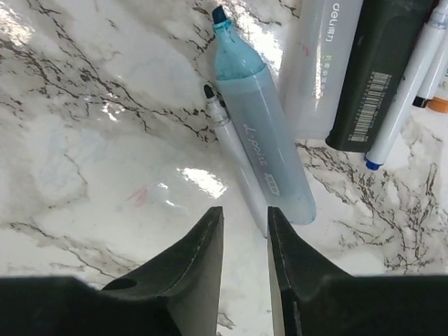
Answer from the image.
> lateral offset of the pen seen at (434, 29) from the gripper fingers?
Right: 7.7cm
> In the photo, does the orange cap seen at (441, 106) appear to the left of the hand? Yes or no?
No
